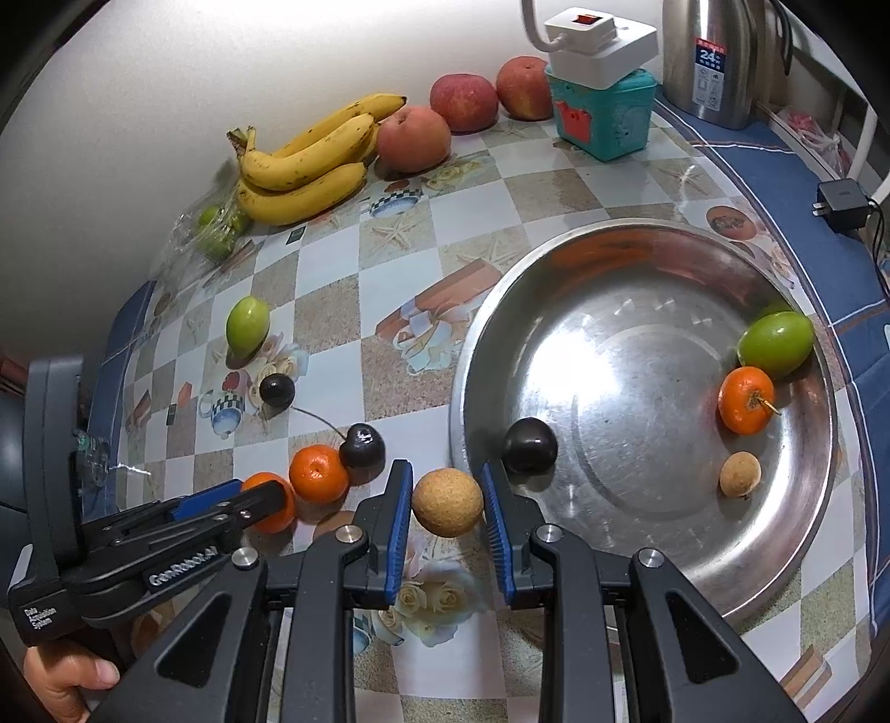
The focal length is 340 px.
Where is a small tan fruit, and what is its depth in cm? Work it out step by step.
Pixel: (446, 500)
Endpoints: (415, 486), (479, 518)
Span in the image = √((479 - 415)² + (518 - 486)²) = 72 px
Actual span ≈ 2.5 cm
Depth = focal length · actual span / span in the image = 340 · 2.5 / 72 = 11.8 cm
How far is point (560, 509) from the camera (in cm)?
16.5
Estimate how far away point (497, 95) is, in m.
0.267
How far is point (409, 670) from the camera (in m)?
0.152
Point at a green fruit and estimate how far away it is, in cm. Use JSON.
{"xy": [248, 320], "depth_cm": 25.0}
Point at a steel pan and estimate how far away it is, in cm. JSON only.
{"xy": [610, 335], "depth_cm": 18.8}
